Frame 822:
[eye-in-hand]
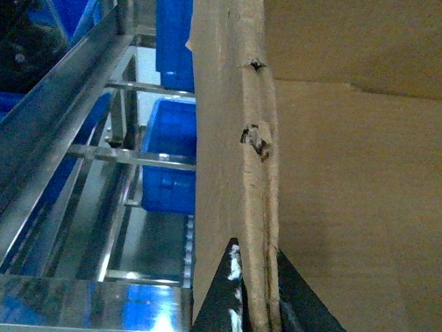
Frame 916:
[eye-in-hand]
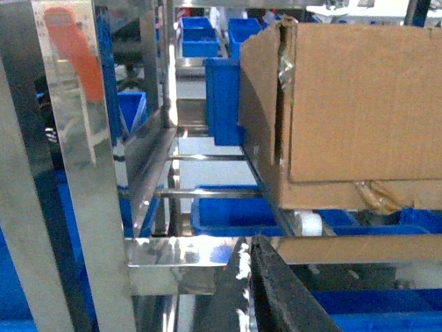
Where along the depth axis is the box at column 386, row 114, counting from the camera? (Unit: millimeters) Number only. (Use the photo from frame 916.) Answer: 347
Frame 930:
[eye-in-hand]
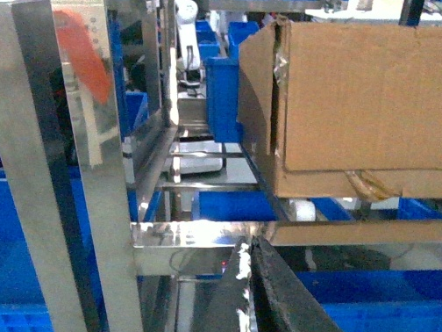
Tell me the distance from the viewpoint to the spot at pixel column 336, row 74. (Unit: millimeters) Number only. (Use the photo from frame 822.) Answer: 350
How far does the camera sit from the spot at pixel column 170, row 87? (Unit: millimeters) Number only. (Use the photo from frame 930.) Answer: 888
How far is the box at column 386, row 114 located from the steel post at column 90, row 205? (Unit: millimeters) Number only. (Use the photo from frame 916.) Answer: 285
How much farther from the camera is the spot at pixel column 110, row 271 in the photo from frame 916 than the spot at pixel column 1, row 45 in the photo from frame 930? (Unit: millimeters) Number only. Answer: 64
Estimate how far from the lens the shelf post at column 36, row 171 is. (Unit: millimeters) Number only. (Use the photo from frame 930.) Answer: 284
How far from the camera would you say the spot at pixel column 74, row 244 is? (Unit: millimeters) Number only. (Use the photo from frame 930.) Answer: 335
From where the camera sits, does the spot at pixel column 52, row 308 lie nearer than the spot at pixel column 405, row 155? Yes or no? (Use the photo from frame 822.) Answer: Yes.
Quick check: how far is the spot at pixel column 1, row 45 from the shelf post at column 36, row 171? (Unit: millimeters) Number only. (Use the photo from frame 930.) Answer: 96
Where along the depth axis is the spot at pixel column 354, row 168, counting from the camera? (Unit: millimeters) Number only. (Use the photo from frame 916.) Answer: 361
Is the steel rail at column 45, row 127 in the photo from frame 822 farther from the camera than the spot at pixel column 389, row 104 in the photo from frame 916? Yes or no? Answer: Yes.
